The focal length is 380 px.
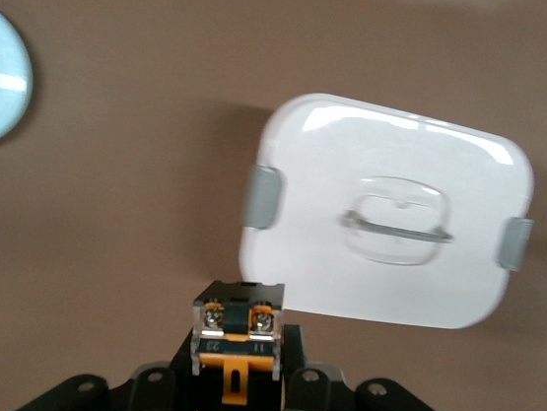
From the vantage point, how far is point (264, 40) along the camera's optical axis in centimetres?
52.7

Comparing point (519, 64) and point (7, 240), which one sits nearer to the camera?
point (7, 240)

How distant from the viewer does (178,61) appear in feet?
1.680

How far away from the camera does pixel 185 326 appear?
1.836ft

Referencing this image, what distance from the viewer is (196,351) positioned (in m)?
0.118

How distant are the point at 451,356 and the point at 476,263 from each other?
0.899 ft

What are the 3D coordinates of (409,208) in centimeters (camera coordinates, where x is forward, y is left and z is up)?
(43.0, -15.3, -0.4)

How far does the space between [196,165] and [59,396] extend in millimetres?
445

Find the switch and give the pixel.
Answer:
(239, 344)

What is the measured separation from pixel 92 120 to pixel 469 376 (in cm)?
72.8

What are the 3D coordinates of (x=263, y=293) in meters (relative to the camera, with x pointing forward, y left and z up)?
(0.133, 0.004, -0.031)

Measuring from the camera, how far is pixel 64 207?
511 mm

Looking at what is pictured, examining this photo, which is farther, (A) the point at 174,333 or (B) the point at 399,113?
(A) the point at 174,333

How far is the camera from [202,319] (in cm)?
12.2

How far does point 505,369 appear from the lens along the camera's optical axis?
26.29 inches

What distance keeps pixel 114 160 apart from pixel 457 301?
0.475 m

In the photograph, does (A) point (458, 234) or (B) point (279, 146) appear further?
(A) point (458, 234)

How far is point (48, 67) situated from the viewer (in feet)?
1.596
